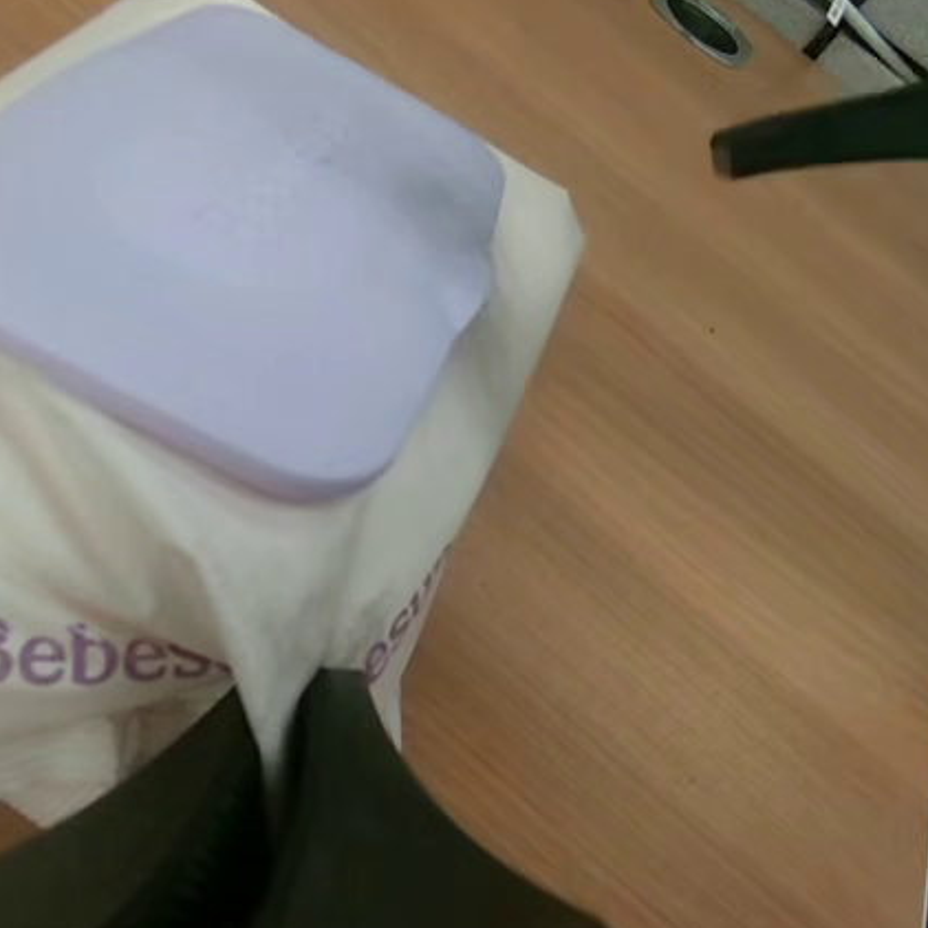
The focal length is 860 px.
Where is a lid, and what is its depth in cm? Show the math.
Pixel: (197, 239)
Opposite edges: (7, 109), (443, 358)
Apparent span = √((443 - 7)² + (358 - 109)²) = 502 px
Physical span ≈ 7.5 cm
Distance from the camera = focal length · physical span / apparent span = 860 · 7.5 / 502 = 12.8 cm
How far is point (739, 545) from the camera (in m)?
0.265
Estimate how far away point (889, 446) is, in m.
0.338
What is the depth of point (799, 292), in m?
0.375
